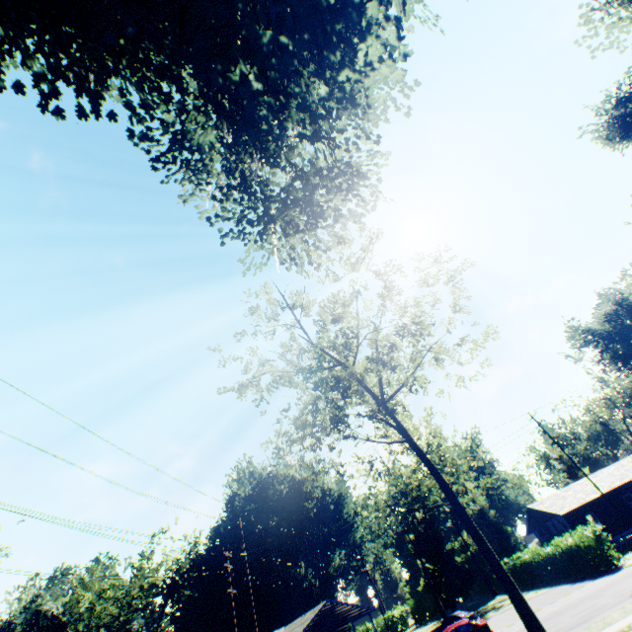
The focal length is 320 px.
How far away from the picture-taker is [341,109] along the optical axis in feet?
54.4

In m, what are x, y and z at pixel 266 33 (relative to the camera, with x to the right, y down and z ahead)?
(-1.68, -9.51, 10.62)

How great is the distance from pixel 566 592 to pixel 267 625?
36.1 m

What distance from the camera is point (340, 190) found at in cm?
1545

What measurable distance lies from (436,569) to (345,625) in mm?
20181

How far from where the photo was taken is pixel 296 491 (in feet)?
188

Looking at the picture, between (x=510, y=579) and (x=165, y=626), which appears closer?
(x=510, y=579)

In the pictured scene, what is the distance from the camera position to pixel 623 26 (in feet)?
53.8

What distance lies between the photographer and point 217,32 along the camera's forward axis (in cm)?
1197

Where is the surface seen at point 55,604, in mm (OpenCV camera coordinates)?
(-40992, 45503, 49781)

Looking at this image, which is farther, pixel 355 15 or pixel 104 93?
pixel 104 93

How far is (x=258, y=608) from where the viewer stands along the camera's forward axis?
42094 millimetres

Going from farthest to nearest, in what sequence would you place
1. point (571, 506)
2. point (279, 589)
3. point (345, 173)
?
1. point (279, 589)
2. point (571, 506)
3. point (345, 173)

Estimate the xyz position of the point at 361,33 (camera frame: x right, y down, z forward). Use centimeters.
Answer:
(154, -949, 1060)

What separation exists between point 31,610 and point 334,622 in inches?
2076

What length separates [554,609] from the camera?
2147cm

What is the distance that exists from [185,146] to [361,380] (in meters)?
16.4

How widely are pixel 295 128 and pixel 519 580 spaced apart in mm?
58635

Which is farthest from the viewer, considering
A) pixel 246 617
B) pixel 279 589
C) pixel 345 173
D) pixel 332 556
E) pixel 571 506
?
pixel 332 556

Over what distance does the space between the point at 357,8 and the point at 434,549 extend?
6714 cm

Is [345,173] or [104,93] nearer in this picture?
[104,93]

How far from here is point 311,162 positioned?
2027cm

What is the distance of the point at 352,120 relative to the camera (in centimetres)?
1853
